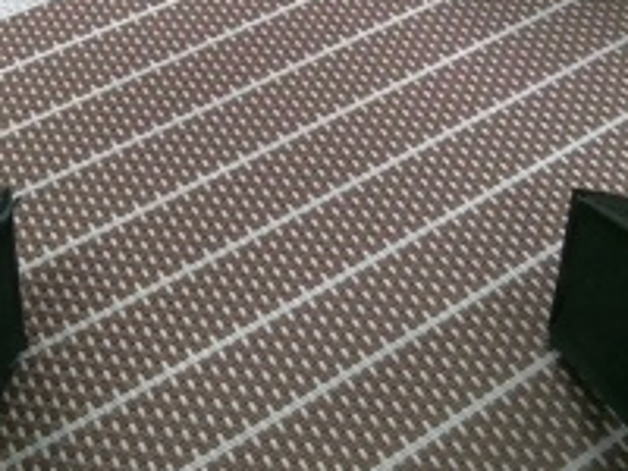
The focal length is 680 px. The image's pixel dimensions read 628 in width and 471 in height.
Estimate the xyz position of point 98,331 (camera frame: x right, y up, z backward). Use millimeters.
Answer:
(-32, -14, -99)

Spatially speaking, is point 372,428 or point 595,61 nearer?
point 372,428

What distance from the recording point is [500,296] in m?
0.11

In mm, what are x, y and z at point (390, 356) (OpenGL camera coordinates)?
(11, -17, -103)

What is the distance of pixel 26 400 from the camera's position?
9.4cm

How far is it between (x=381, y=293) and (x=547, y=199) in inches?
1.31

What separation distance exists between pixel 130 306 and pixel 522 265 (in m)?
0.06

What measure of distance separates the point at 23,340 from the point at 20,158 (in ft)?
0.11

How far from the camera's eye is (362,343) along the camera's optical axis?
103mm

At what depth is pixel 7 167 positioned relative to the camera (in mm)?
109

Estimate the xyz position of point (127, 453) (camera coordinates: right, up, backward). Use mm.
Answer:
(-26, -30, -93)

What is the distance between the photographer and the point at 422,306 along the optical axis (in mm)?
107

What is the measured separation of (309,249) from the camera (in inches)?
4.28

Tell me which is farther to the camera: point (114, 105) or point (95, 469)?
point (114, 105)

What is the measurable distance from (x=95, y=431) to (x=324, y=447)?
0.104ft

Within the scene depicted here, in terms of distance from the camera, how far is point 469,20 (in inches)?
5.24

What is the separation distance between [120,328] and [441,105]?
6.7 centimetres

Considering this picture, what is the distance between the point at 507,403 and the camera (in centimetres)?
10.2

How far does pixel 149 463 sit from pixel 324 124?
6.2 cm

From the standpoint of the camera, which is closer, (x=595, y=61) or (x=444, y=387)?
(x=444, y=387)

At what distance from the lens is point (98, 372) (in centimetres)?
9.7
